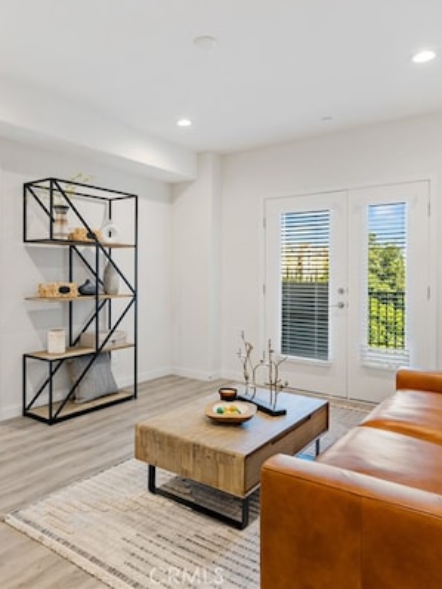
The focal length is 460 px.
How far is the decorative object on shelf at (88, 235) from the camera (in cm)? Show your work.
Edge pixels: (68, 234), (103, 237)
True size ≈ 32.1 cm
Size in the image = √((103 − 68)² + (237 − 234)²) = 35 px
Depth = focal length × true size ÷ size in the image = 460 × 32.1 ÷ 35 = 421.9 cm
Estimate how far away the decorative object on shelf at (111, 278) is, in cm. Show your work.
Edge pixels: (111, 263), (111, 294)
True size ≈ 31.6 cm
Size in the image = 294 − 263 = 31 px
Depth = focal length × true size ÷ size in the image = 460 × 31.6 ÷ 31 = 468.9 cm
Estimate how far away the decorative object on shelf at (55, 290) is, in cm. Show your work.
Edge pixels: (37, 290), (78, 290)
True size ≈ 37.0 cm
Size in the image = 78 − 37 = 41 px
Depth = focal length × true size ÷ size in the image = 460 × 37.0 ÷ 41 = 415.1 cm
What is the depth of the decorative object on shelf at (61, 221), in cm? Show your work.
Edge pixels: (60, 203), (60, 239)
True size ≈ 31.4 cm
Size in the image = 239 − 203 = 36 px
Depth = focal length × true size ÷ size in the image = 460 × 31.4 ÷ 36 = 401.2 cm
